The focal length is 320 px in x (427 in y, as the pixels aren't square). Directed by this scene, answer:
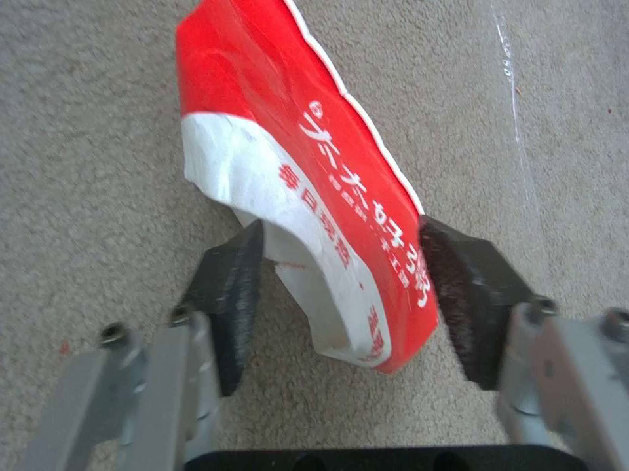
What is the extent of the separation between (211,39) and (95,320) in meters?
0.10

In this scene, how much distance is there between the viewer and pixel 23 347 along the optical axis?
0.12m

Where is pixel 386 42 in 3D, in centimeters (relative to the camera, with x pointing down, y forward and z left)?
(-9.8, 21.4, -4.8)

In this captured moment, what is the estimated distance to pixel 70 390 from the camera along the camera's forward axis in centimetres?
6.4

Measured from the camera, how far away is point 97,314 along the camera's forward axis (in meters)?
0.14

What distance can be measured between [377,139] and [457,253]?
0.297ft

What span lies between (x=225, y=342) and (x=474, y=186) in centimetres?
21.7

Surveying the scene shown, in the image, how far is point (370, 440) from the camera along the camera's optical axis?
181 millimetres

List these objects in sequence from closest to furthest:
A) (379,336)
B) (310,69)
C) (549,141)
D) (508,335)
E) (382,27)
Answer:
(508,335) < (379,336) < (310,69) < (382,27) < (549,141)

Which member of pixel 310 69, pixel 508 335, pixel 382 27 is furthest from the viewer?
pixel 382 27

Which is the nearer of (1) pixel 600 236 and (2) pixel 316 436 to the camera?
(2) pixel 316 436

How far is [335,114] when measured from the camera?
6.06 inches

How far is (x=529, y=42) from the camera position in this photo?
0.28m

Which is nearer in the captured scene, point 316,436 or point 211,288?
point 211,288

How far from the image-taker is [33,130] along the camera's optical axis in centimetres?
13.2

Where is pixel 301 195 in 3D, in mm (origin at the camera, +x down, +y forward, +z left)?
(-12, 122, 6)

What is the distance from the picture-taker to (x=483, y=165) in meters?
0.25

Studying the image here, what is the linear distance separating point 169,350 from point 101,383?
0.01 meters

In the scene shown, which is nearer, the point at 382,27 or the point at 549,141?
the point at 382,27

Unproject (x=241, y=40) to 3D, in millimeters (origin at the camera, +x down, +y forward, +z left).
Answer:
(-62, 134, 31)

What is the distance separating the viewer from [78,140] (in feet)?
0.45

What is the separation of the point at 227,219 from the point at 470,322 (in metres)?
0.11
